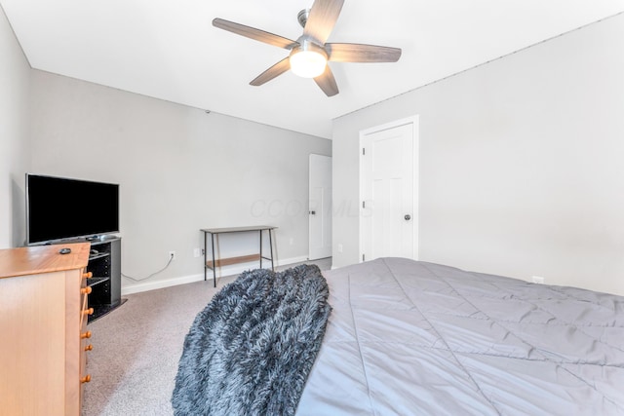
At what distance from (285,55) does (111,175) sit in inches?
89.3

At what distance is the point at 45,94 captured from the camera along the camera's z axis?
2.47 m

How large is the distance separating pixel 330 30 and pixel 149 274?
3.13 meters

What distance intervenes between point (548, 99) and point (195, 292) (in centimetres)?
384

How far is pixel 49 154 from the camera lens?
2.50 meters

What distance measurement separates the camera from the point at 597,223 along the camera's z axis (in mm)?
1834

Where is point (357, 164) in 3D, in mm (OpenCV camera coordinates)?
(618, -598, 3506)

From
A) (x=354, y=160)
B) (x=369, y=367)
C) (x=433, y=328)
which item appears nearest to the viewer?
(x=369, y=367)

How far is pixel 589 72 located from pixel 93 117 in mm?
4390

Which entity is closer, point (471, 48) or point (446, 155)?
point (471, 48)

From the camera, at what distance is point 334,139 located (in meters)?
3.84

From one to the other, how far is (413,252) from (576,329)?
6.63 ft

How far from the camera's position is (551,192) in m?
2.01

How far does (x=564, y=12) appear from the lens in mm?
1740

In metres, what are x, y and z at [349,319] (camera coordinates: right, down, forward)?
(0.13, 0.40, 0.92)

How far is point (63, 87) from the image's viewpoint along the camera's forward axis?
255 cm

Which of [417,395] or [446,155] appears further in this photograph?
[446,155]

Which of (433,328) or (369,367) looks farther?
(433,328)

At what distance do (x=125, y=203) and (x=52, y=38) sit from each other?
60.9 inches

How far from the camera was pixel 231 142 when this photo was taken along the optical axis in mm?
3709

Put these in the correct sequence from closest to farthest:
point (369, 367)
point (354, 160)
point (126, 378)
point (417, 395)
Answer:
point (417, 395)
point (369, 367)
point (126, 378)
point (354, 160)

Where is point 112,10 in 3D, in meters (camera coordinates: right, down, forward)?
(-1.33, -1.32, 1.72)

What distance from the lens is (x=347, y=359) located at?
696mm
